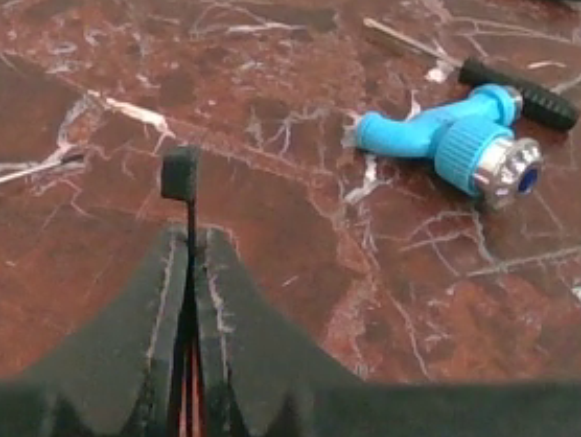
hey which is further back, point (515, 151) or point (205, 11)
point (205, 11)
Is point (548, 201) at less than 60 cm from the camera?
yes
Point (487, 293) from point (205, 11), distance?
about 25.1 cm
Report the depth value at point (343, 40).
about 52.2 cm
